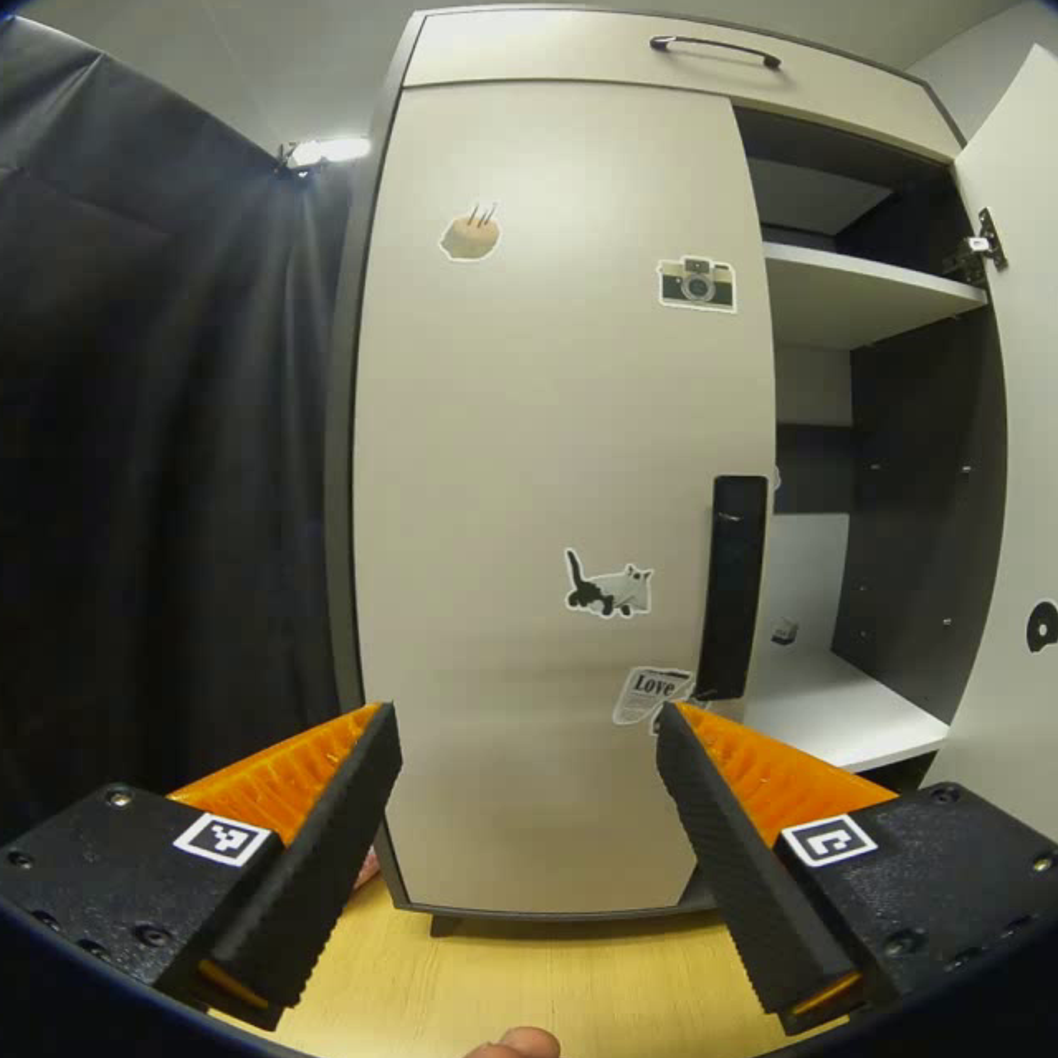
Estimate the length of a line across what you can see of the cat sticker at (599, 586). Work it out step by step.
Actual size ≈ 5.0 cm
Edges: (569, 579), (650, 598)
Apparent size = √((650 − 569)² + (598 − 579)²) = 83 px
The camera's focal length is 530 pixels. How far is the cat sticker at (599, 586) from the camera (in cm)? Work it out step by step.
Distance from the camera = focal length × actual size / apparent size = 530 × 5.0 / 83 = 31.9 cm
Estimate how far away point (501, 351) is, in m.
0.30
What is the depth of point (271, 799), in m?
0.08
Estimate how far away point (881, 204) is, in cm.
41.9
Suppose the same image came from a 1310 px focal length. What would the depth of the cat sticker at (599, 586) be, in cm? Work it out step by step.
Distance from the camera = focal length × actual size / apparent size = 1310 × 5.0 / 83 = 78.9 cm
